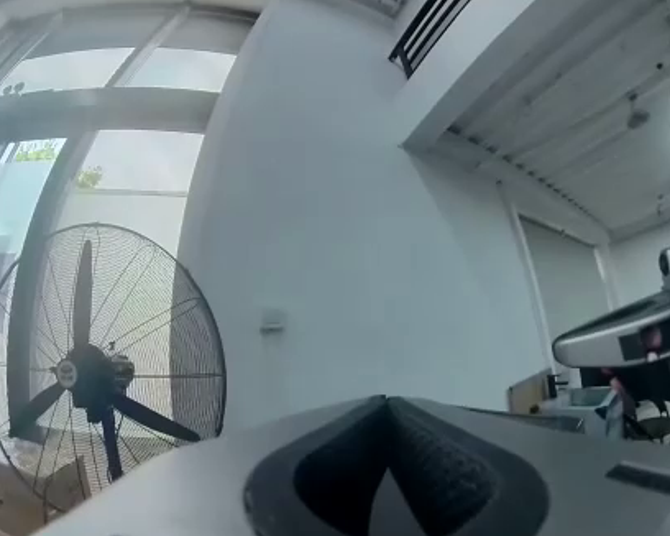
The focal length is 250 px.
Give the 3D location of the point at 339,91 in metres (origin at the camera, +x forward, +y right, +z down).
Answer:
(1.632, -0.013, -1.313)

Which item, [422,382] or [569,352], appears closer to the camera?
[569,352]

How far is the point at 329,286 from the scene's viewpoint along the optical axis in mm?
1134

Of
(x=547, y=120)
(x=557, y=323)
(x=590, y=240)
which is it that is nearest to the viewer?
(x=547, y=120)

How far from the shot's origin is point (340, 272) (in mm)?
1178

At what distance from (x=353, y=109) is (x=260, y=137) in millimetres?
763

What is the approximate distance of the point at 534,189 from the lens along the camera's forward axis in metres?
2.139

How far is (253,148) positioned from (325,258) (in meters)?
0.706

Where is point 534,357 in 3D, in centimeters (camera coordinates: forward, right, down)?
(146.5, 151.7, 71.2)

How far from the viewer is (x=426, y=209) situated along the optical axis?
1.524 m

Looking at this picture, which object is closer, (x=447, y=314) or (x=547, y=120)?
(x=447, y=314)

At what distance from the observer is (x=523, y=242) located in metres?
1.824

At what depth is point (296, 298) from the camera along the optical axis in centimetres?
107.0

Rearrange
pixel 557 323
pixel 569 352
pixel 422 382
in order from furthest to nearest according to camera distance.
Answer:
pixel 557 323, pixel 422 382, pixel 569 352

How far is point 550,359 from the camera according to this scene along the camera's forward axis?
4.859 feet

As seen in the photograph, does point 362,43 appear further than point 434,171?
Yes

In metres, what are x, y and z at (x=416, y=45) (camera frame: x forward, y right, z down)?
(1.847, 0.692, -2.197)

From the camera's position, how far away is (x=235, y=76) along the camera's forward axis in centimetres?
136.8

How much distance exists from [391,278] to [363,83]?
1691 millimetres

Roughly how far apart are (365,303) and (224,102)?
1.390 metres

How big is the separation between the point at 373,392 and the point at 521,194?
2.575m

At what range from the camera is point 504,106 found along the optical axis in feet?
4.688

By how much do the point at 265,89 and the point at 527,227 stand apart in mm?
2866
